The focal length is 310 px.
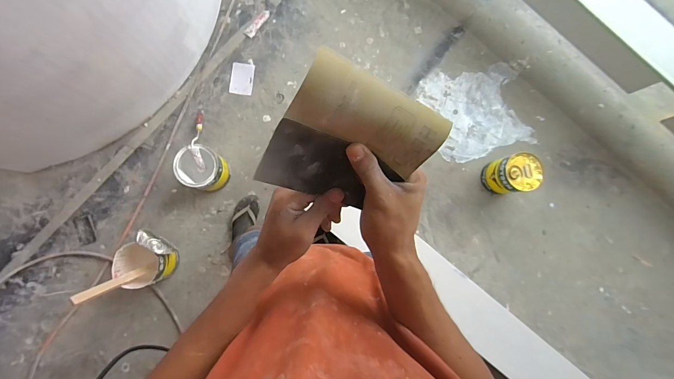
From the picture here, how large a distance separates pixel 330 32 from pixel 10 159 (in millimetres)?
1386

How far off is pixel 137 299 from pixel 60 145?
0.700 metres

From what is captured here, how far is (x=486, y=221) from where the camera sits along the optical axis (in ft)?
5.025

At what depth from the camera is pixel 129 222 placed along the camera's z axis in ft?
4.534

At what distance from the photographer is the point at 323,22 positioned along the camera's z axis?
5.083 ft

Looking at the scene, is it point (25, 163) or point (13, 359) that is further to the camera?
point (13, 359)

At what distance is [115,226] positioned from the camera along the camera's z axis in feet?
4.500

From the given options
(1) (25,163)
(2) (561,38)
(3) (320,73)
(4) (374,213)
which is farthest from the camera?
(2) (561,38)

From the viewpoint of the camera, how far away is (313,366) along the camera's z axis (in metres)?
0.286

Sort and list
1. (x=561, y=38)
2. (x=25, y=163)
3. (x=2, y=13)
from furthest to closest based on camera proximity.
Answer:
(x=561, y=38)
(x=25, y=163)
(x=2, y=13)

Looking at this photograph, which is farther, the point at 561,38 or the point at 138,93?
the point at 561,38

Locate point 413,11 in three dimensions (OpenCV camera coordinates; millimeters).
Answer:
(392, -910, 1604)

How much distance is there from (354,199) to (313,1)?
1.530m

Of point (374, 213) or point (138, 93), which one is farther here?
point (138, 93)

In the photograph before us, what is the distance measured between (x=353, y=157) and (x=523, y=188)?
4.184 ft

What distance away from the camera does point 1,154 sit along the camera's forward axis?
1.097 m

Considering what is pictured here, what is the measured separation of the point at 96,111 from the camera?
1.151m

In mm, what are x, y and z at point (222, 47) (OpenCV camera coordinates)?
(-539, -669, 1481)

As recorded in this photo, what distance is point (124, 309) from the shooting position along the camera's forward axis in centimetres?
136.8

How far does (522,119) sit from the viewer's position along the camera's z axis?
5.354ft

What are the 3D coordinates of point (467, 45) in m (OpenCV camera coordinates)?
(0.663, -0.732, 1.596)

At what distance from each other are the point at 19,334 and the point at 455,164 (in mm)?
2069

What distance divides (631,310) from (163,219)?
7.421ft
